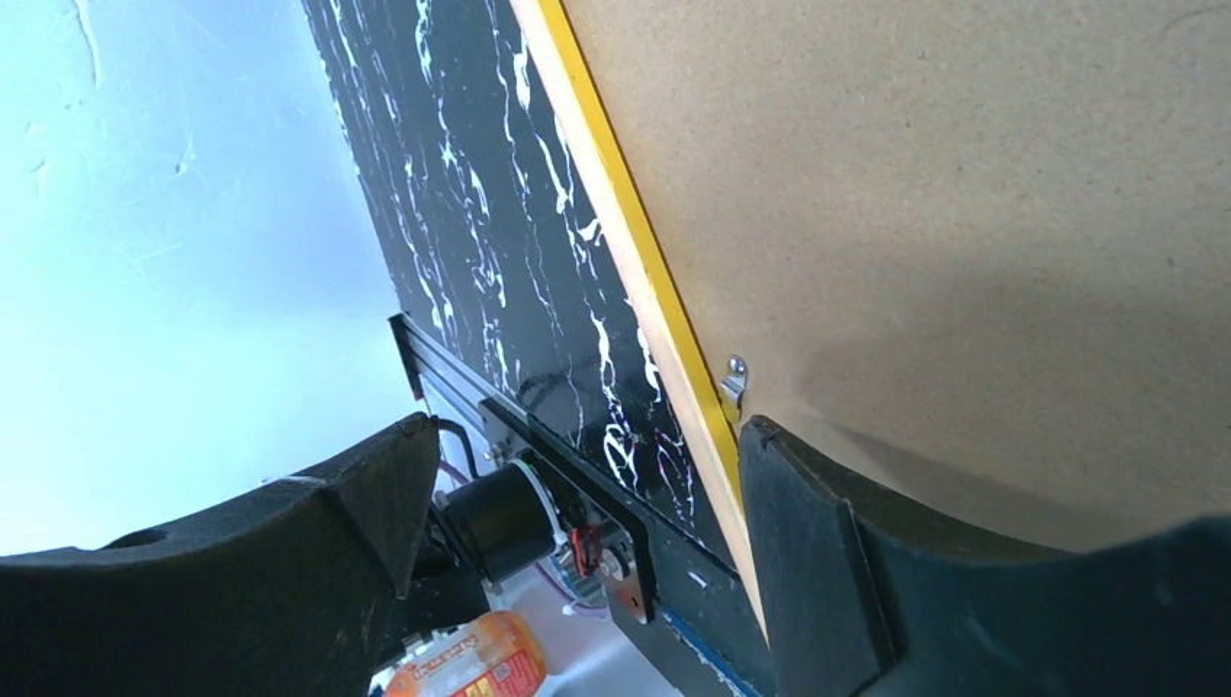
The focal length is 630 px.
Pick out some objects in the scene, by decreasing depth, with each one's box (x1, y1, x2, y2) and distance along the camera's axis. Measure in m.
small metal bracket: [719, 354, 748, 424], 0.183 m
brown board with yellow edge: [563, 0, 1231, 549], 0.113 m

